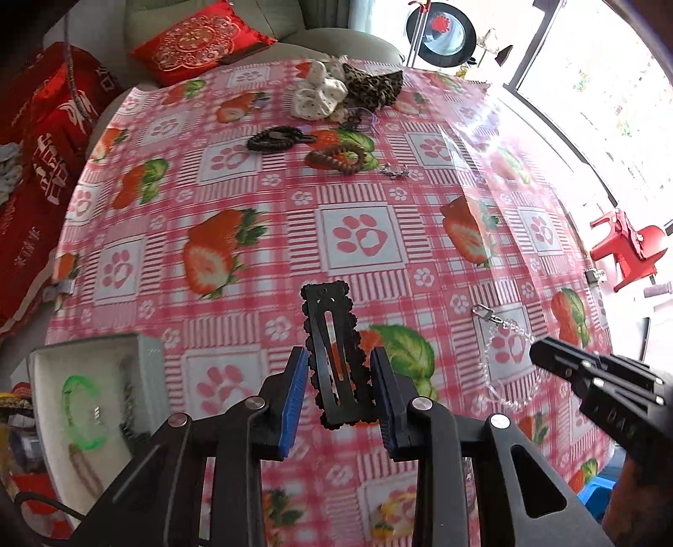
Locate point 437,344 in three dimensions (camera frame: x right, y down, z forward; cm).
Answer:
(8.2, 4.7, 20.2)

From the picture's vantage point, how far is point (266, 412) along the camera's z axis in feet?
0.25

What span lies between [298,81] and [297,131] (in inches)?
6.68

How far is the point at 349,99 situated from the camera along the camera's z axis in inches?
11.40

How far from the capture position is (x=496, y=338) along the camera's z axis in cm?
20.7

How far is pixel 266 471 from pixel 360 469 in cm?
7.2

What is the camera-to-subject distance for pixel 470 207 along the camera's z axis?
0.25m

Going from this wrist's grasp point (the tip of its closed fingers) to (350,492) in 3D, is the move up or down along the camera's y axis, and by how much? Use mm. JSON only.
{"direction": "down", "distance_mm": 124}

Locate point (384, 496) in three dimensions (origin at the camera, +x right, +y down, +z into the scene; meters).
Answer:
(0.036, 0.167, 0.156)

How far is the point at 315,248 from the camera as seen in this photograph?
8.70 inches

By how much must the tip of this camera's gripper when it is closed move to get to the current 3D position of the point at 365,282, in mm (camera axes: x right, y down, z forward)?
(22, -39, 84)

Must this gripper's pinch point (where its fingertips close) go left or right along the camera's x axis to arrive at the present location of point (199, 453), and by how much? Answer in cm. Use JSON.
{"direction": "left", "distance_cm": 4.4}

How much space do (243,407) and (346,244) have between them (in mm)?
172

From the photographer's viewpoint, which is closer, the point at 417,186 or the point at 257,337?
the point at 257,337

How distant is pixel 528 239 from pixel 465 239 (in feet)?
0.34

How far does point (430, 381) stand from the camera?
191 mm

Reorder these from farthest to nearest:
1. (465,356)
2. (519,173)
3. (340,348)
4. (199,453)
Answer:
(519,173) → (465,356) → (340,348) → (199,453)

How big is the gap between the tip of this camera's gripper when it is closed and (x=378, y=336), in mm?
76

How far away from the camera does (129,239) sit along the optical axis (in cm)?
20.9

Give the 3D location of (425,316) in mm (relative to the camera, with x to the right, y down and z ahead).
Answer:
(72, 24, 209)

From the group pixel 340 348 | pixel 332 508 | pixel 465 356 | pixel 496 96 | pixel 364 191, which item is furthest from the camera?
pixel 496 96

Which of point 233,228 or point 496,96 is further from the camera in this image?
point 496,96

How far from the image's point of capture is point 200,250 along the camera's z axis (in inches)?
8.32

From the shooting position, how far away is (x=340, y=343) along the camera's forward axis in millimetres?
129

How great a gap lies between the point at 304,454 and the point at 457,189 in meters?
0.30

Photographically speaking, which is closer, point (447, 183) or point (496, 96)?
point (447, 183)

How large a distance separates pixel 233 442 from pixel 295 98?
0.36 m
